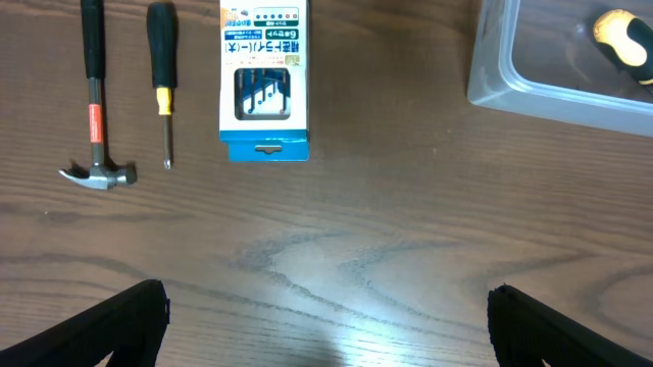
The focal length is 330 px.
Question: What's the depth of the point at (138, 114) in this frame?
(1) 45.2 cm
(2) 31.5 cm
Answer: (2)

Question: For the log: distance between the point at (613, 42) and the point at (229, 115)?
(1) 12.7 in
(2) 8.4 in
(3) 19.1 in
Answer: (1)

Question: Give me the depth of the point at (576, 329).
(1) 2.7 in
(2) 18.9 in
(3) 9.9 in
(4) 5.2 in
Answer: (1)

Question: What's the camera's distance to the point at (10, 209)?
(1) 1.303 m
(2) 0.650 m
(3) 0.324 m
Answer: (3)

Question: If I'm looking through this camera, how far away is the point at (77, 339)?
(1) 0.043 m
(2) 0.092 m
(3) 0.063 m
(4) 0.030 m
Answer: (3)

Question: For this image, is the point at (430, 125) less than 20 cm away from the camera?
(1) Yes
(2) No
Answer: (2)

